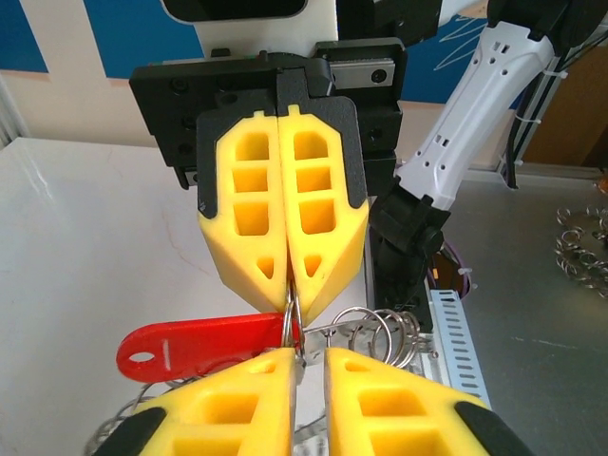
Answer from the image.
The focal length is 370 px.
By my estimate, the spot at column 314, row 260 is 11 centimeters from the camera.
By my estimate, the red key seen at column 204, row 343 is 11 centimeters from the camera.
By my estimate, the spot at column 172, row 332 is 10 centimeters from the camera.
By my estimate, the spot at column 107, row 62 is 69 centimeters from the camera.
By my estimate, the spot at column 358, row 156 is 11 centimeters from the camera.
